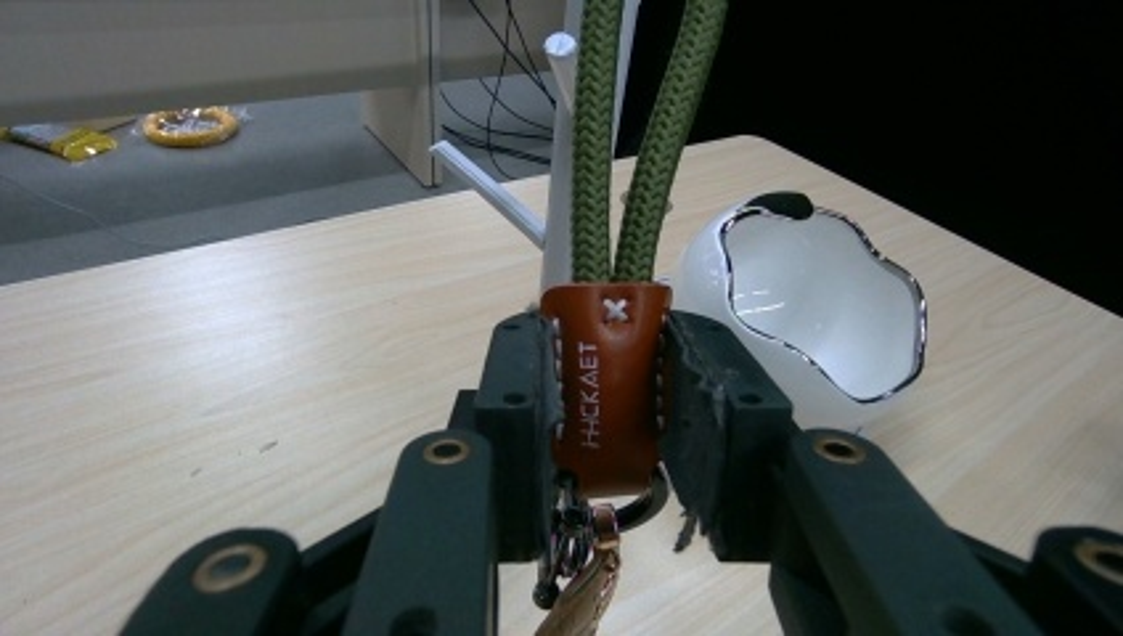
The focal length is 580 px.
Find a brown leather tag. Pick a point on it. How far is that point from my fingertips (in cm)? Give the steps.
Where the fingertips would meet: at (610, 356), depth ~ 11.4 cm
Brown leather tag: at (605, 316), depth ~ 9.5 cm
Forward = object depth - fingertip depth = 9.5 - 11.4 = -1.9 cm
Right of the fingertips ~ -0.2 cm
Down from the fingertips ~ -0.8 cm
Straight-line distance = sqrt(forward**2 + right**2 + down**2) = sqrt((-1.9)**2 + (-0.2)**2 + (-0.8)**2) = 2.1 cm
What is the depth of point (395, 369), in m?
0.34
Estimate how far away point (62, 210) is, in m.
1.46
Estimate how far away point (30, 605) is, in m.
0.22
